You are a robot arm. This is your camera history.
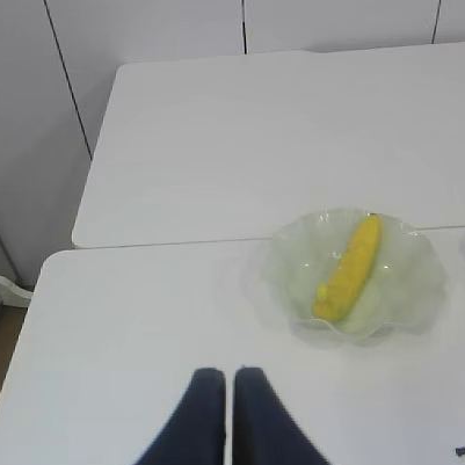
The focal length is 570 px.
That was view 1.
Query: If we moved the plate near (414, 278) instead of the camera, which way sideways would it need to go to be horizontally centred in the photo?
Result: left
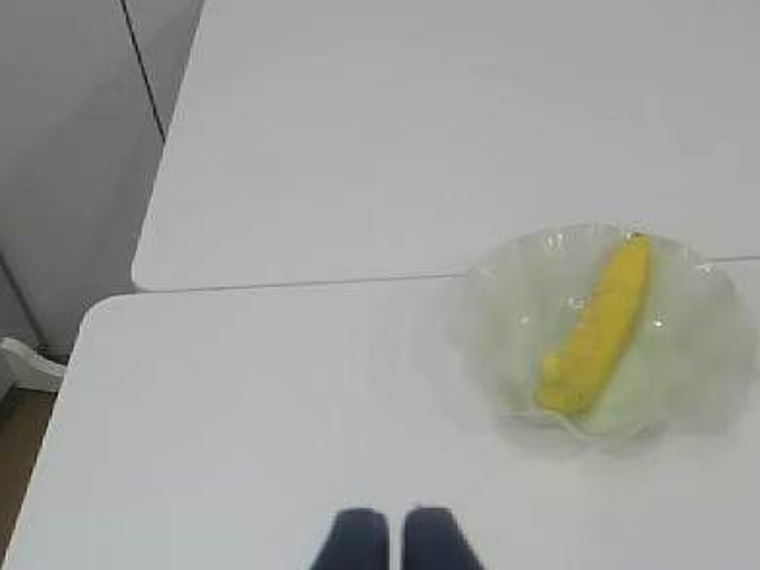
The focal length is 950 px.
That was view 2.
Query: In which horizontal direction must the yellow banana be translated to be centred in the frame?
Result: left
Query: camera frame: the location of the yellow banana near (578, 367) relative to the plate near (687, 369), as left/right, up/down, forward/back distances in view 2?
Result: left by 90 mm, up by 3 mm and back by 43 mm
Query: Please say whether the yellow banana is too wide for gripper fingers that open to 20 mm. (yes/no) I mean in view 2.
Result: yes
